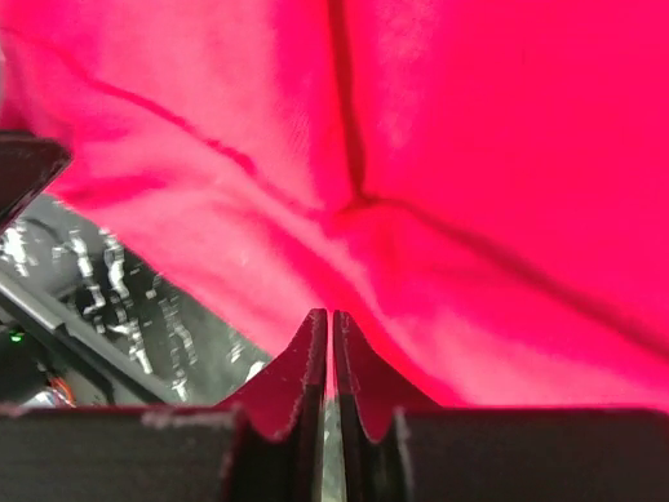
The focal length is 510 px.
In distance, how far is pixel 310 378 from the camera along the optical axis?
0.095 metres

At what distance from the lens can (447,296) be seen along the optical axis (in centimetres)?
15.4

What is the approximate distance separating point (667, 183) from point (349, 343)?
7.7 centimetres

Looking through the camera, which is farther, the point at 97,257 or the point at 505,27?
the point at 97,257

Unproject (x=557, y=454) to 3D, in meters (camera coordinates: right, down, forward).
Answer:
(0.014, 0.013, 0.032)

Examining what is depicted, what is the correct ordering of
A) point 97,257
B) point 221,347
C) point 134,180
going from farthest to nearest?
point 97,257 → point 221,347 → point 134,180

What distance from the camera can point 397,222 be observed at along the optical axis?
0.153m

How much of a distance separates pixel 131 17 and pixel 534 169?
14.1 cm

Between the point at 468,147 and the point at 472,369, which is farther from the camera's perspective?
the point at 472,369

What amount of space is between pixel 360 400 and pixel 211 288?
6.12 inches

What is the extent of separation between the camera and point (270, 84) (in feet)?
0.485

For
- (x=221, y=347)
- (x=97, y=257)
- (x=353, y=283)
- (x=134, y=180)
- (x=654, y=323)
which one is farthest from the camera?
(x=97, y=257)

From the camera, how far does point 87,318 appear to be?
35.2cm

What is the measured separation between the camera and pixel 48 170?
0.221 m

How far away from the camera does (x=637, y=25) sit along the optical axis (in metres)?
0.098

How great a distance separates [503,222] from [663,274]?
0.038 meters

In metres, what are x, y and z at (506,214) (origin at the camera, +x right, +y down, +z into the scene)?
(0.045, -0.009, 0.131)

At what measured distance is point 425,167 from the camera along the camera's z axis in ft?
0.453

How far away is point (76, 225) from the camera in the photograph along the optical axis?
29.1 centimetres

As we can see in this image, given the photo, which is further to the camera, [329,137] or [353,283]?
[353,283]

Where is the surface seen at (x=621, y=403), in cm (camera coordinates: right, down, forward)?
(7.9, 4.2, 13.7)

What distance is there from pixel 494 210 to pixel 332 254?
2.23 inches

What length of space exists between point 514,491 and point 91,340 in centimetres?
39.3
